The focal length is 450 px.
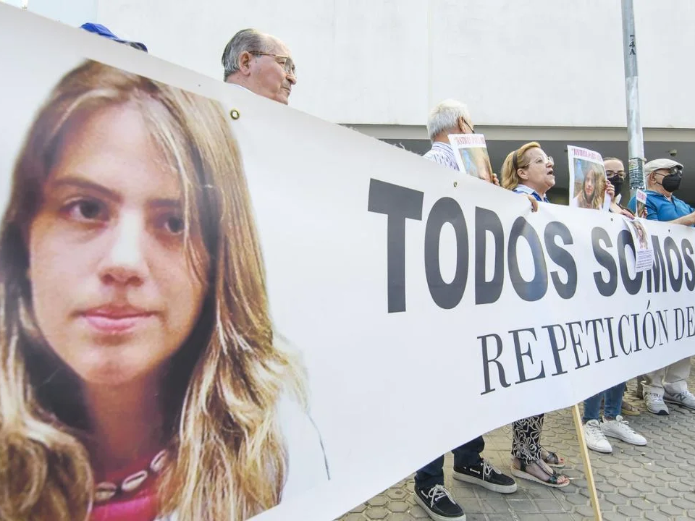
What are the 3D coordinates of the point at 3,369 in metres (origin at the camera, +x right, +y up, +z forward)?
(-0.54, -0.17, 0.75)

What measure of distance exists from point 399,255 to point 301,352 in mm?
452

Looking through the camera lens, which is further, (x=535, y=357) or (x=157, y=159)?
(x=535, y=357)

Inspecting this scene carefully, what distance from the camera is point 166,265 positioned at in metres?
0.93

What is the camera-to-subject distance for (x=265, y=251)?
41.5 inches

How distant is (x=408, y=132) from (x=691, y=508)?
624cm

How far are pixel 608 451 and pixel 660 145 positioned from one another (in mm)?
7528

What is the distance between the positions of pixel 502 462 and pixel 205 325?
224 cm

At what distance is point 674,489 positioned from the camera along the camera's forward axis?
85.0 inches

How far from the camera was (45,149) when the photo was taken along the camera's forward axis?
79 cm

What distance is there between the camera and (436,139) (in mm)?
2347

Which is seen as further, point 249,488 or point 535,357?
point 535,357

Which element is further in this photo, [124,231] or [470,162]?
[470,162]

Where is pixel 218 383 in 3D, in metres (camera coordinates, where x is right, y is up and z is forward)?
(-0.27, -0.26, 0.98)

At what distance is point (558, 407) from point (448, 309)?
0.74 m

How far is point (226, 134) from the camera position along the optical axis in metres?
1.02

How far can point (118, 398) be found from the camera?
866 millimetres

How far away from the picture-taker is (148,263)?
2.98ft

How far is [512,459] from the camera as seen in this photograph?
7.91ft

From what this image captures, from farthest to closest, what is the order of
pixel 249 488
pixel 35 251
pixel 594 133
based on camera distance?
pixel 594 133 → pixel 249 488 → pixel 35 251

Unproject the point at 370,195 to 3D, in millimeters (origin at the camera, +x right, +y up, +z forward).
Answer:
(71, 193, 1316)

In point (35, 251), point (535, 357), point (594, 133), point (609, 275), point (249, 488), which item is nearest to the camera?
point (35, 251)

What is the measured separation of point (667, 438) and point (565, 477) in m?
1.14
